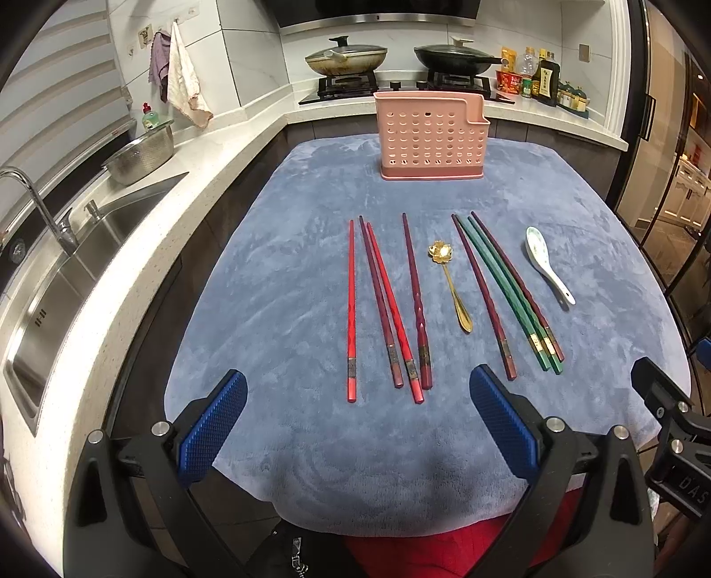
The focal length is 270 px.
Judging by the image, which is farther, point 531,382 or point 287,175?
point 287,175

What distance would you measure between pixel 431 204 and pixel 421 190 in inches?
1.74

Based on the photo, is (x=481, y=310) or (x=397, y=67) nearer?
(x=481, y=310)

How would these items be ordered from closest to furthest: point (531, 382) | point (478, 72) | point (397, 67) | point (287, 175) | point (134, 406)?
point (531, 382) < point (134, 406) < point (287, 175) < point (478, 72) < point (397, 67)

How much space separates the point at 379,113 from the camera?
0.351 m

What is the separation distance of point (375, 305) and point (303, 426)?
138 mm

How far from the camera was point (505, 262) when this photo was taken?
11.44 inches

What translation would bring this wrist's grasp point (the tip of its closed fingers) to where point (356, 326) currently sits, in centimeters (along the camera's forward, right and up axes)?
(13.5, 0.1, -0.2)

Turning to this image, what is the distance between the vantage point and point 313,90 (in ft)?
3.357

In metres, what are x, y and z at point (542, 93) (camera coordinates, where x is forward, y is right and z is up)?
(0.743, 0.811, 0.849)

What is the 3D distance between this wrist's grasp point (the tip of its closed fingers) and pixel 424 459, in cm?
12.3

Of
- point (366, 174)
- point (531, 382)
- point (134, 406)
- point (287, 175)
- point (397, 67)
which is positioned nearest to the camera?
point (531, 382)

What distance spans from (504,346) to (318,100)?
90.7cm

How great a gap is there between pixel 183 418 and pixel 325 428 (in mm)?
156

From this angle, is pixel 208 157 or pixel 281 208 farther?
pixel 208 157

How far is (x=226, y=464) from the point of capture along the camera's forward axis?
18.7 centimetres

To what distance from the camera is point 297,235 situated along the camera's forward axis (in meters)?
0.367

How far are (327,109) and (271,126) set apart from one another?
0.611 feet

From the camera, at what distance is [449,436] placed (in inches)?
7.40

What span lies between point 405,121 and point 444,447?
41.5 cm

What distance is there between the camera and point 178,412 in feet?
0.724

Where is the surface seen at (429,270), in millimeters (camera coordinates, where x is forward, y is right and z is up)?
(300, 82, 21)

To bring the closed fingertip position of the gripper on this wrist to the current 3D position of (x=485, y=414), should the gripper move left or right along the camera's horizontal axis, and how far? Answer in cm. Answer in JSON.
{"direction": "right", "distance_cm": 5.3}

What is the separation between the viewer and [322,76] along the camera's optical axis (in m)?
1.038

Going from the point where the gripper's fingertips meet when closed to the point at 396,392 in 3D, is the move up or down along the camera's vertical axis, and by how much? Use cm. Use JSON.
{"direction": "down", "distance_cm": 5.3}

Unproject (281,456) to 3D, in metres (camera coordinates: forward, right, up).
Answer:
(0.192, -0.062, -0.140)

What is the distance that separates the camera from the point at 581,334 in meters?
0.217
